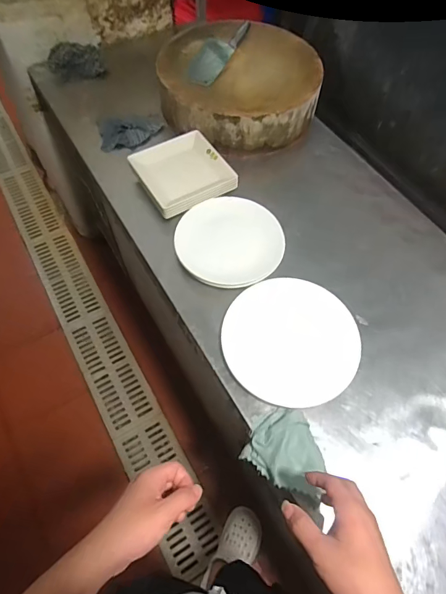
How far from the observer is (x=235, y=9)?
2.013 metres

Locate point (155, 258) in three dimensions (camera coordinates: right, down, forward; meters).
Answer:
(-0.142, -0.082, 0.821)

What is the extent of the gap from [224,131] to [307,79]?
25.1 cm

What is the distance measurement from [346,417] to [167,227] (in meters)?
0.538

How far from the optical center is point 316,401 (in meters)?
0.669

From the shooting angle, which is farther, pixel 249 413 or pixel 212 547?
pixel 212 547

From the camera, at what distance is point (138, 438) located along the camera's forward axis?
1.446 m

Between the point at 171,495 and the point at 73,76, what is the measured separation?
123.0cm

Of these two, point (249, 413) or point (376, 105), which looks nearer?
point (249, 413)

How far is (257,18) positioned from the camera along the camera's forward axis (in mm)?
2091

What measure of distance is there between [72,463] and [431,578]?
1.479 meters

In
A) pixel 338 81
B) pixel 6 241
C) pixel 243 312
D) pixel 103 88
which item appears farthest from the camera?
pixel 338 81

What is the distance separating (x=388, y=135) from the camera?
2.054 meters

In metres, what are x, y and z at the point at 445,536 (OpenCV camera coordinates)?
(0.335, 0.360, 0.585)

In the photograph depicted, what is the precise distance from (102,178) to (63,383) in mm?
1095

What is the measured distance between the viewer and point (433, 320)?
0.758 metres

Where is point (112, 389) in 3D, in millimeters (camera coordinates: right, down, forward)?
(-435, 364, 1532)

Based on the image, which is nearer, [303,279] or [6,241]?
[303,279]

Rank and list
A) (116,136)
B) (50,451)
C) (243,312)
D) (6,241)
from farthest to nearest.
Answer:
(6,241)
(50,451)
(116,136)
(243,312)

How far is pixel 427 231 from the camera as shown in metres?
0.876

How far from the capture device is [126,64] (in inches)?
47.66

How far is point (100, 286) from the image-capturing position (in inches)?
69.32

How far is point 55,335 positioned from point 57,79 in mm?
993
